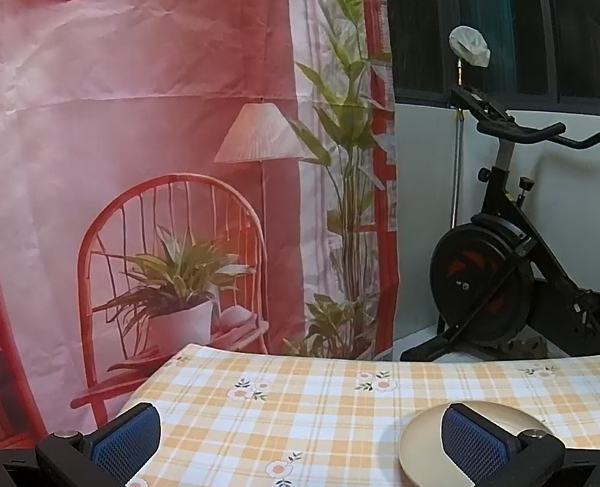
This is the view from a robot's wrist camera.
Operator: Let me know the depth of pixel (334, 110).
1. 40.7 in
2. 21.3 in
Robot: 1
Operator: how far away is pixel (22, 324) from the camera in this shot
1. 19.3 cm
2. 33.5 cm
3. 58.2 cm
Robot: 3
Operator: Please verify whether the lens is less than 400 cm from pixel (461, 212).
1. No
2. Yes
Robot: 2
